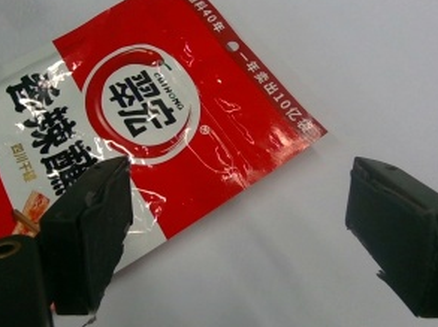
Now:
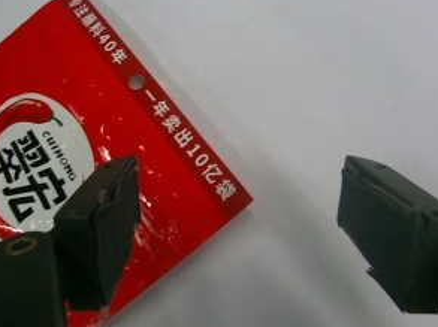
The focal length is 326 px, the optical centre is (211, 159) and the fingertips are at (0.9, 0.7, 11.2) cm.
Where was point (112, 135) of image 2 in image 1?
[213, 81]
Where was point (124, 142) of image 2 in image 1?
[223, 87]
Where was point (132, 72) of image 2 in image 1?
[229, 39]
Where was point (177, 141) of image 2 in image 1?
[266, 89]
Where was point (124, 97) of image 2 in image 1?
[223, 56]
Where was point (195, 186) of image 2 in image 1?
[280, 121]
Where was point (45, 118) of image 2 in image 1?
[156, 63]
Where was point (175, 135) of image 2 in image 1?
[264, 85]
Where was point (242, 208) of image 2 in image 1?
[319, 138]
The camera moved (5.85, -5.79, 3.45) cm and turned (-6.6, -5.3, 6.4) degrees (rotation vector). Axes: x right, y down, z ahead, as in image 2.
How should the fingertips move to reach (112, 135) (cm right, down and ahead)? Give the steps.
Match in image 1: (213, 81)
Lens distortion: small
Corrected for the turn = (213, 81) rotated by (6.6, 5.3, -6.4) degrees = (233, 38)
Disparity in x = 233 - 112 = 121 px
Pixels from centre = 233 - 211 = 22 px
Depth = (focal length * move right - pixels from centre * move ahead) / disparity = (326 * 5.85 - 22 * 3.45) / 121 = (1907.1 - 75.9) / 121 = 1831.2 / 121 = 15.1 cm
Right of the camera = (x - centre x) * depth / focal length = (112 - 211) * 15.1 / 326 = -4.6 cm
Down from the camera = (y - centre y) * depth / focal length = (135 - 159) * 15.1 / 326 = -1.1 cm
From the fingertips = (right, down, depth) - fingertips = (-4.6, -1.1, 15.1) - (0.9, 0.7, 11.2) = (-5.5, -1.8, 3.9) cm
Between the fingers? no
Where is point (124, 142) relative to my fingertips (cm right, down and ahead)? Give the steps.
Match in image 1: (223, 87)
Lens distortion: small
Corrected for the turn = (223, 87) rotated by (6.6, 5.3, -6.4) degrees = (244, 43)
Disparity in x = 244 - 124 = 120 px
Pixels from centre = 244 - 211 = 33 px
Depth = (focal length * move right - pixels from centre * move ahead) / disparity = (326 * 5.85 - 33 * 3.45) / 120 = (1907.1 - 113.85) / 120 = 1793.25 / 120 = 14.9 cm
Right of the camera = (x - centre x) * depth / focal length = (124 - 211) * 14.9 / 326 = -4.0 cm
Down from the camera = (y - centre y) * depth / focal length = (142 - 159) * 14.9 / 326 = -0.8 cm
From the fingertips = (right, down, depth) - fingertips = (-4.0, -0.8, 14.9) - (0.9, 0.7, 11.2) = (-4.9, -1.5, 3.7) cm
Between the fingers? no
